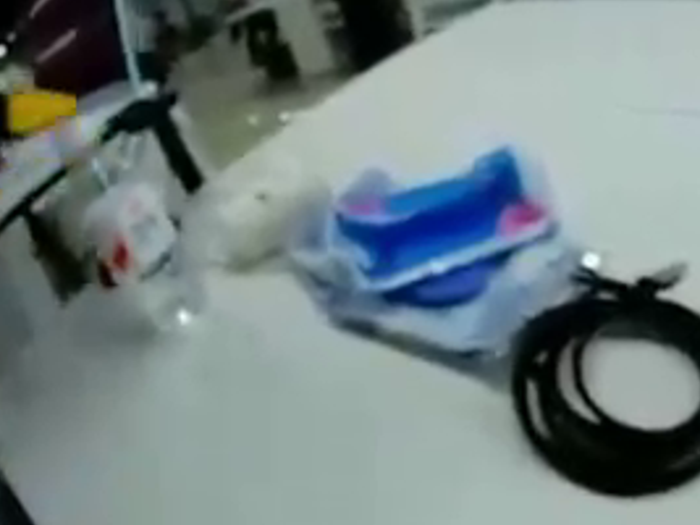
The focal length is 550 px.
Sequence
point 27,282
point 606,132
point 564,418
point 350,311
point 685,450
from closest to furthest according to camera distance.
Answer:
point 685,450
point 564,418
point 350,311
point 606,132
point 27,282

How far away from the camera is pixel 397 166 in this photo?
1.685 feet

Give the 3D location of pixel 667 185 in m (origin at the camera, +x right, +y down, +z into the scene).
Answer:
(0.224, -0.063, 0.350)

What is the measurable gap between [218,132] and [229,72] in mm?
1053

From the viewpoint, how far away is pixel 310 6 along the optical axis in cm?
389.3

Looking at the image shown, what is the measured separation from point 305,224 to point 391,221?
0.310 feet

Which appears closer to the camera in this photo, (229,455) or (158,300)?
(229,455)

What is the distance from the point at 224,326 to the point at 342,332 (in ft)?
0.34

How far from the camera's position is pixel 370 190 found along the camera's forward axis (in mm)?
431

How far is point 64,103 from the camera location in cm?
31.9

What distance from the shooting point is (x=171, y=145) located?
746 millimetres

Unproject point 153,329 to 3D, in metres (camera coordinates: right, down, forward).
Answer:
(-0.161, 0.050, 0.432)

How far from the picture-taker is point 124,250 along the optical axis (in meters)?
0.37

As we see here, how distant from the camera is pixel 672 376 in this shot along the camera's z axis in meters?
0.22

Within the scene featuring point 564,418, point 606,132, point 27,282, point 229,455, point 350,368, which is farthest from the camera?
point 27,282

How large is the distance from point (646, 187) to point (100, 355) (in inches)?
17.64

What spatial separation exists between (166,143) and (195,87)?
4.30 m

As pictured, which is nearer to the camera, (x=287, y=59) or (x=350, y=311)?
(x=350, y=311)

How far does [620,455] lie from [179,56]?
5.23 meters

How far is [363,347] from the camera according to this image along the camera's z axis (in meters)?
0.32

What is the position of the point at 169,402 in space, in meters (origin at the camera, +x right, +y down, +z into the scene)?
(-0.121, 0.089, 0.345)

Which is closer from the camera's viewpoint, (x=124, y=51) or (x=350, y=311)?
(x=350, y=311)

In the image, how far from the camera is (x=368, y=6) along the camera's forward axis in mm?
3276
